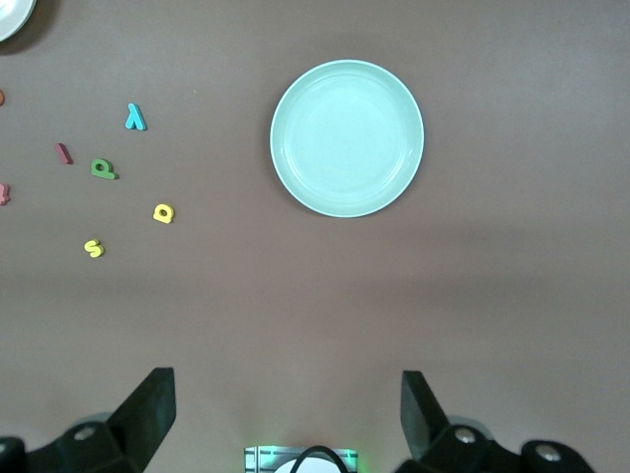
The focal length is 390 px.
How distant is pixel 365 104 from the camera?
504 mm

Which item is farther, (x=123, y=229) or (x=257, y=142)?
(x=123, y=229)

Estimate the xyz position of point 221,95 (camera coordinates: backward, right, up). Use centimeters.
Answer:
(-50.8, -12.4, 18.7)

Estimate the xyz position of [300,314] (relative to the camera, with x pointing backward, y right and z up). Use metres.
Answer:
(-0.594, -0.023, -0.120)

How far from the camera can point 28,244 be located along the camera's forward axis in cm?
56.7

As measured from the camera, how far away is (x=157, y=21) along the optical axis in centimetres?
48.5

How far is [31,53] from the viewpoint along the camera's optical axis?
49.7 centimetres

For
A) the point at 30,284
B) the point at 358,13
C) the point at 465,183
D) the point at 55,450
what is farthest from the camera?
the point at 30,284

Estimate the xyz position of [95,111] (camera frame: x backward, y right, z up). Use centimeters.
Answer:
(-51.4, -29.5, 16.8)

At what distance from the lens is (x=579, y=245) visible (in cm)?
56.0

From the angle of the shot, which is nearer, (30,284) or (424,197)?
(424,197)

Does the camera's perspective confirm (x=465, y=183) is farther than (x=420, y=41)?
Yes

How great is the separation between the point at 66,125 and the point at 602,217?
76.3 cm

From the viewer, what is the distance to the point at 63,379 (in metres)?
0.629

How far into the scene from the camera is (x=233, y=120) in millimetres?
517

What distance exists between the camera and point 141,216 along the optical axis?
554 millimetres

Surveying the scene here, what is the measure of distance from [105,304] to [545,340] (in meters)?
0.691

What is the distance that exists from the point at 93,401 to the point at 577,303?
79.8 centimetres

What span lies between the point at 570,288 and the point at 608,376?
17.9 cm

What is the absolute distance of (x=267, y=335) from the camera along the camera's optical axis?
60.4 centimetres

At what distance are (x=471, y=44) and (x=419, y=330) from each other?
1.342ft

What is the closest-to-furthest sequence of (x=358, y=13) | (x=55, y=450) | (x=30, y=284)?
(x=55, y=450) → (x=358, y=13) → (x=30, y=284)

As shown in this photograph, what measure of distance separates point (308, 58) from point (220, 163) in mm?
181
